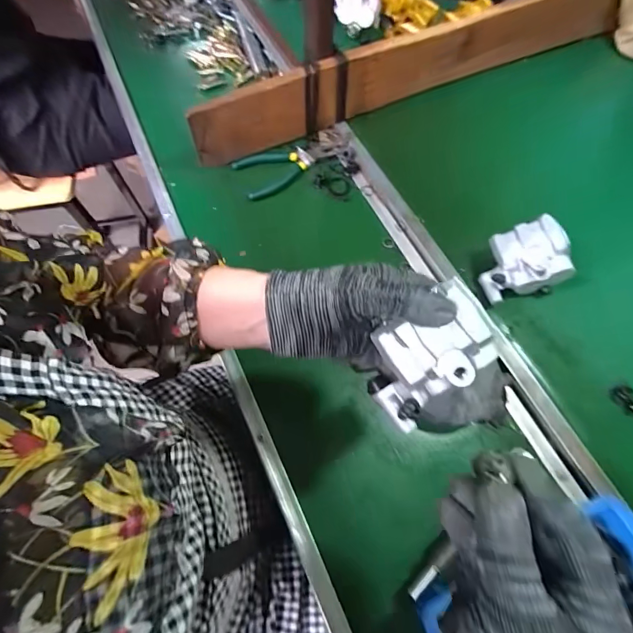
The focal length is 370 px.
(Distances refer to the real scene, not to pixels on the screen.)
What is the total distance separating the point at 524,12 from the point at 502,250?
39.9 centimetres

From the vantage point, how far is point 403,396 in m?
0.268

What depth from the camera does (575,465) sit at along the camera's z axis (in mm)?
380

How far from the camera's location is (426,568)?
333 millimetres

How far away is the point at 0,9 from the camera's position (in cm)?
55.6

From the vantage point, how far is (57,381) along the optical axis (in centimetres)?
21.8

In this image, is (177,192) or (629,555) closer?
(629,555)

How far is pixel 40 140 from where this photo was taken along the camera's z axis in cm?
75.3

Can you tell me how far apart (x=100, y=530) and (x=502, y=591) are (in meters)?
0.200

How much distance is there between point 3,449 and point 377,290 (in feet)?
0.696

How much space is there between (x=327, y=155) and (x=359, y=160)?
4.7 centimetres

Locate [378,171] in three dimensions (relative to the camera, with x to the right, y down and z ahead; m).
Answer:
(0.089, -0.210, 0.541)

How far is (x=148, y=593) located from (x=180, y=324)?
16.5 centimetres

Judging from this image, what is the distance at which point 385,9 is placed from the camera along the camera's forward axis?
0.658m

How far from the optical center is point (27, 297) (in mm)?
218

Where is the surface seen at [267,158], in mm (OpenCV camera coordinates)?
(-72, -231, 542)

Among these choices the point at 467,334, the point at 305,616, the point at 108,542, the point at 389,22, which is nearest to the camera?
the point at 108,542

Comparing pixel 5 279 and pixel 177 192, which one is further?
pixel 177 192

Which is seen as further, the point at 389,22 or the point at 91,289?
the point at 389,22

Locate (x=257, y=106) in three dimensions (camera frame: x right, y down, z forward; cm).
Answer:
(-7.7, -27.1, 48.1)

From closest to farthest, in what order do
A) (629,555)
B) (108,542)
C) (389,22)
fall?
(108,542) → (629,555) → (389,22)

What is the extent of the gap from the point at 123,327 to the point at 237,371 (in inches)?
5.52

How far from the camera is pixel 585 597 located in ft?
0.564
